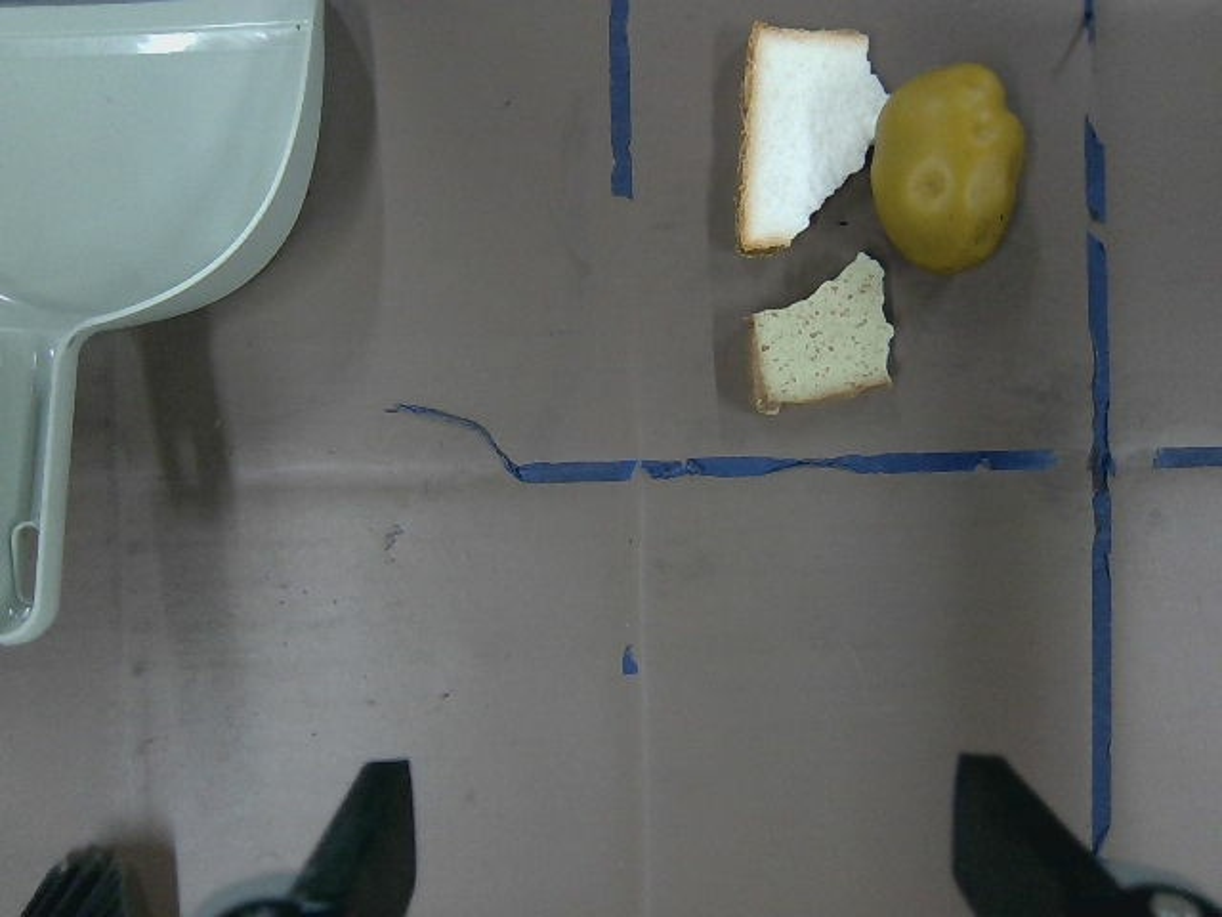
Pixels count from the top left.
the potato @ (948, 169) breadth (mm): 65
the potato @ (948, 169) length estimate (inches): 3.6
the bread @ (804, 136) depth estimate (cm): 42.2
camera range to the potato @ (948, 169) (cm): 38.9
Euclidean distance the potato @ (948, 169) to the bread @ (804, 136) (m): 0.070
